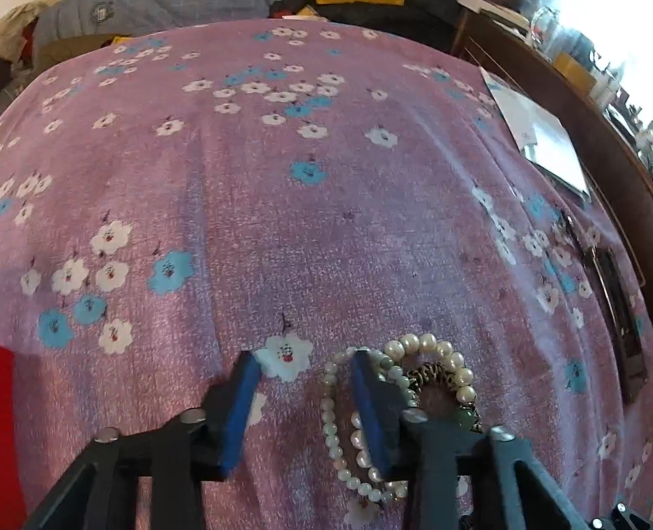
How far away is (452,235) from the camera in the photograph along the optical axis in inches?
7.04

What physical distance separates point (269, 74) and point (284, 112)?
2.97 inches

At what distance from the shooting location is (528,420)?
0.421 feet

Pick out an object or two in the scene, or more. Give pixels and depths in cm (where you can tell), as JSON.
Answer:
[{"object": "pink floral bedspread", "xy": [286, 191], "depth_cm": 17.2}, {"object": "white paper", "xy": [544, 138]}, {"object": "dark phone", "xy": [617, 316]}]

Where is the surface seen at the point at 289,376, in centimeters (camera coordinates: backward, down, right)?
(-12.3, 4.9, -1.6)

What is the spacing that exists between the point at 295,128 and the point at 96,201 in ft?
0.490

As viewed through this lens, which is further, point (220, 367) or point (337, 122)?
point (337, 122)

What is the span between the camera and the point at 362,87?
25.2 cm

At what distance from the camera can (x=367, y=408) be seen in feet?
0.278

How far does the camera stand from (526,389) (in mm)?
138

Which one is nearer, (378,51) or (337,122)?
(337,122)

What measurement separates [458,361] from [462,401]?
0.065 ft

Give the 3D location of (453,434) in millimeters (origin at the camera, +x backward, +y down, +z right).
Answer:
(-66, 45, 36)

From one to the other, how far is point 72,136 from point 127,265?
0.172m

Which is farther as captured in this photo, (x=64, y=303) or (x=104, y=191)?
(x=104, y=191)

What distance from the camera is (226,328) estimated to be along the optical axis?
0.128 metres

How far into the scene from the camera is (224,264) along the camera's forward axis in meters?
0.143

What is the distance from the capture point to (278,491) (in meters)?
0.097
